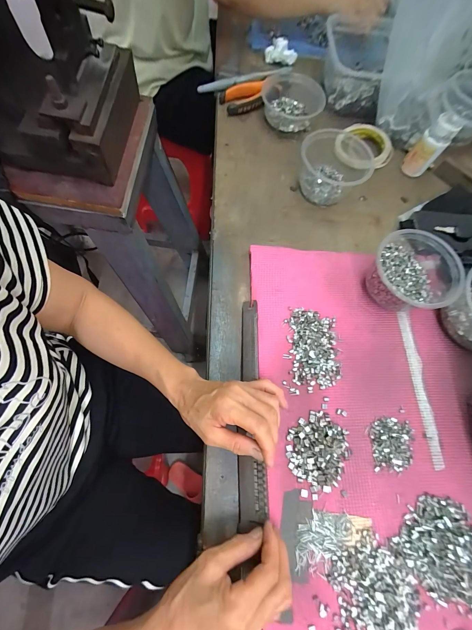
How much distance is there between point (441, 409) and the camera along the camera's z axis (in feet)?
1.19

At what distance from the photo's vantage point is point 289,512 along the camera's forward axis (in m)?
0.28

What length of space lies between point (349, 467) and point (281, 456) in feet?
0.28

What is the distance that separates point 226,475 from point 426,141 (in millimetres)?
614

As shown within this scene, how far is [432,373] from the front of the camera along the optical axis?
1.251ft

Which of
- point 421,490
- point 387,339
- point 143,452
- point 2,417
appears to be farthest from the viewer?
point 143,452

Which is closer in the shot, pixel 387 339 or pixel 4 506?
pixel 4 506

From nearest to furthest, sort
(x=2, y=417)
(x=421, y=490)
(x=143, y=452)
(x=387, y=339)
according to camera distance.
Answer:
(x=2, y=417) < (x=421, y=490) < (x=387, y=339) < (x=143, y=452)

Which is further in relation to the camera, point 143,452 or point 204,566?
point 143,452

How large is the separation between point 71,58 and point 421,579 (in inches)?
31.77

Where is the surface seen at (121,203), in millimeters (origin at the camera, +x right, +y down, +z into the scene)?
(-208, -193, 473)

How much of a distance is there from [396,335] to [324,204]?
0.813 feet

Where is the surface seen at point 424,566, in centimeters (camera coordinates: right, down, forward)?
(20.8, 28.0, 27.5)

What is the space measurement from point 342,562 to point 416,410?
207 mm

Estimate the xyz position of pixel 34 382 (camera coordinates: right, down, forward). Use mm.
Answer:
(-185, 63, 218)

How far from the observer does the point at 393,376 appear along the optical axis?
37.1 cm

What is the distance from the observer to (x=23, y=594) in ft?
2.19

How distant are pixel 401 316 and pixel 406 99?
0.41 meters

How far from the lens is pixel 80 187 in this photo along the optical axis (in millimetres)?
475

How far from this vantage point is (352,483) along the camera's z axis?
306 mm

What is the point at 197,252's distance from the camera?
3.381 ft

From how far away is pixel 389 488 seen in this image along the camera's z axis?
31.0 centimetres
